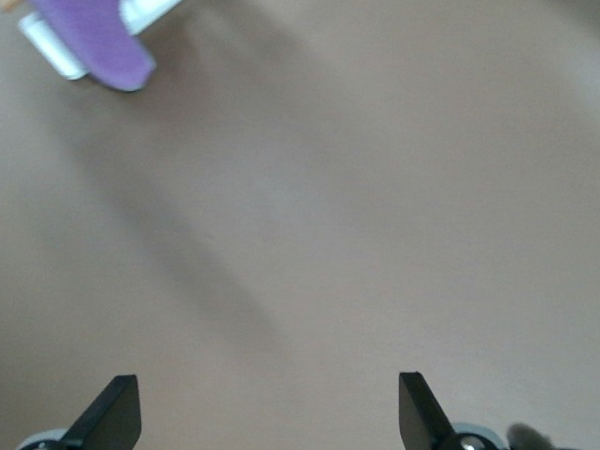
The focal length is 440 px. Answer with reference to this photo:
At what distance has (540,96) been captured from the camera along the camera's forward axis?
1.446 ft

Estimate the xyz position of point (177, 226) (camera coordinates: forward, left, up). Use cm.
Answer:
(42.9, 11.9, -0.2)

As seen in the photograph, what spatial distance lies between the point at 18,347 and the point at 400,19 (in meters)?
0.507

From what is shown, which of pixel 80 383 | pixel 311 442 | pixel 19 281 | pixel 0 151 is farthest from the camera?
pixel 0 151

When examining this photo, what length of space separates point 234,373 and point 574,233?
334 millimetres

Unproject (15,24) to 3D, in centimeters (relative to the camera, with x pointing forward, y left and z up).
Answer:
(50.9, 33.6, 23.7)

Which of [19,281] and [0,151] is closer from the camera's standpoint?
[19,281]

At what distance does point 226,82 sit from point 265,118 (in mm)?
63

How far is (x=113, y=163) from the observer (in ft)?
1.482

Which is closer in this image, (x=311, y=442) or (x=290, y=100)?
(x=311, y=442)

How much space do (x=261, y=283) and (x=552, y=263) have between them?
265mm

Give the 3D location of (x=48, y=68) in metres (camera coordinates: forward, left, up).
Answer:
(0.489, 0.284, 0.176)

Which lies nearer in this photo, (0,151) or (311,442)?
(311,442)

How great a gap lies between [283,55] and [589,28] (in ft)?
1.067

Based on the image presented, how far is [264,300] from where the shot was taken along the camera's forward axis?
404mm

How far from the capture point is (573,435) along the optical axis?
359mm

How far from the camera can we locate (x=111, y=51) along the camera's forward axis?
0.421m

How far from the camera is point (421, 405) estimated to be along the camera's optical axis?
0.125 metres

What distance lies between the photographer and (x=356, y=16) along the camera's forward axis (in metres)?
0.481

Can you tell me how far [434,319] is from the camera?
390 mm

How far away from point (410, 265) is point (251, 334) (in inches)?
6.21

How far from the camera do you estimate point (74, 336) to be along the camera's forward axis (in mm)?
405

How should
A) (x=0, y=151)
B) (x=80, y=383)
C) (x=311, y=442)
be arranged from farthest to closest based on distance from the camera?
(x=0, y=151), (x=80, y=383), (x=311, y=442)
